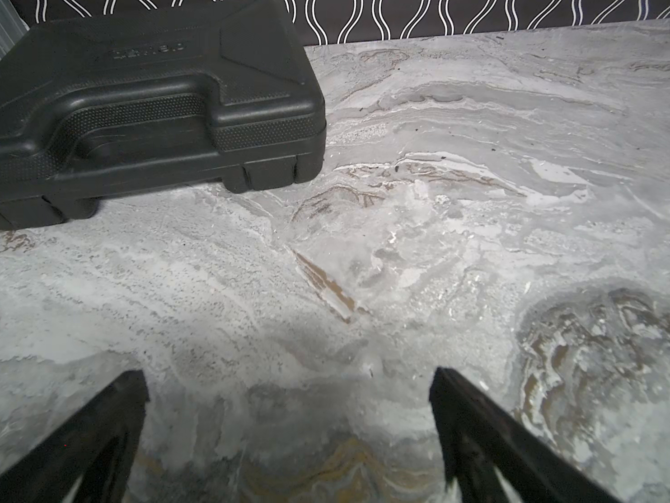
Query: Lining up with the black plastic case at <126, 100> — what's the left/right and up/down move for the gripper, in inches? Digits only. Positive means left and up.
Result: 4.2, 2.5
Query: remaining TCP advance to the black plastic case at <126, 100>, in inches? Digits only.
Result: 5.7
